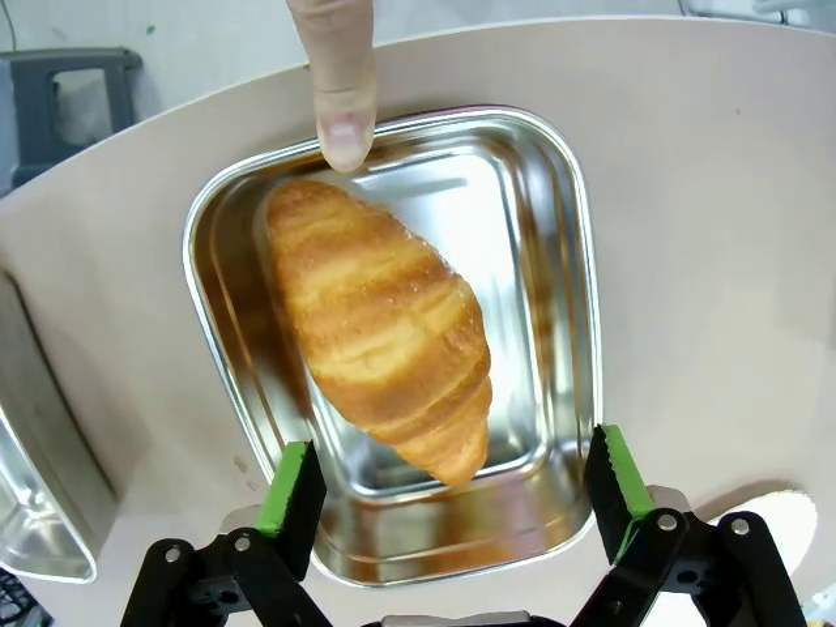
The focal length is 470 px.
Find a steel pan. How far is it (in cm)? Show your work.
Location: (554, 235)
Endpoints: (224, 386), (598, 315)
Span in pixels = sqrt((598 - 224)^2 + (386 - 315)^2) = 381 px
Actual span: about 12.7 cm
Depth = focal length * actual span / span in pixels = 470 * 12.7 / 381 = 15.7 cm
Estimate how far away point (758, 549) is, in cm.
7.4
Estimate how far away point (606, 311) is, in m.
0.209
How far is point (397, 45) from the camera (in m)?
0.163
